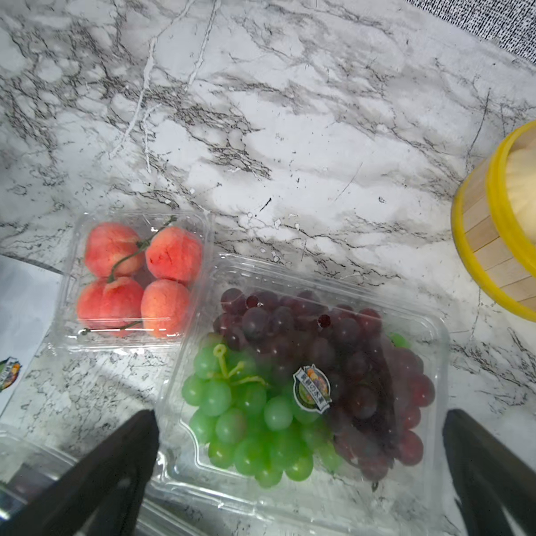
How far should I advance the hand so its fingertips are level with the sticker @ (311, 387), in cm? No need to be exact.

6cm ahead.

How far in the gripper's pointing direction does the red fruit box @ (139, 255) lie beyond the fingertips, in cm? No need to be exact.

14cm along the approach axis.

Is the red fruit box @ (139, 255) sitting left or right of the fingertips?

Easy: left.

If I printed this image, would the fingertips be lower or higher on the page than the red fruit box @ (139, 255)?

In the image, the fingertips appear lower than the red fruit box @ (139, 255).

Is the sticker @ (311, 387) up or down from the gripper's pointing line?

Move down.

